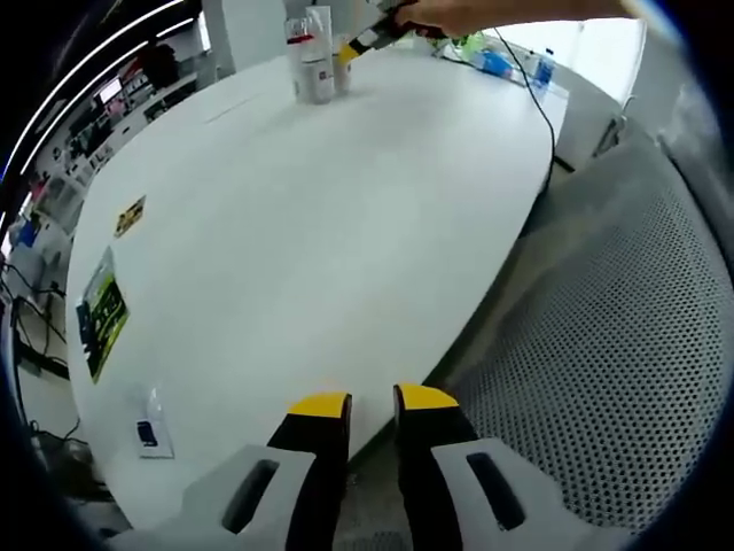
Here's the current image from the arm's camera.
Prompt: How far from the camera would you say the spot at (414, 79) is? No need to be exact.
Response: 41 cm

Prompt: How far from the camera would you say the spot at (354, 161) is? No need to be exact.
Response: 24 cm

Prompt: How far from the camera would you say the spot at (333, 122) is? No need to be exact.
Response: 29 cm

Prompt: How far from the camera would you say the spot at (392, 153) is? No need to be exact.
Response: 24 cm

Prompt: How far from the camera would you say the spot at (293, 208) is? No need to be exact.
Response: 20 cm

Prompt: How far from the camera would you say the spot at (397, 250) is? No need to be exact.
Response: 18 cm

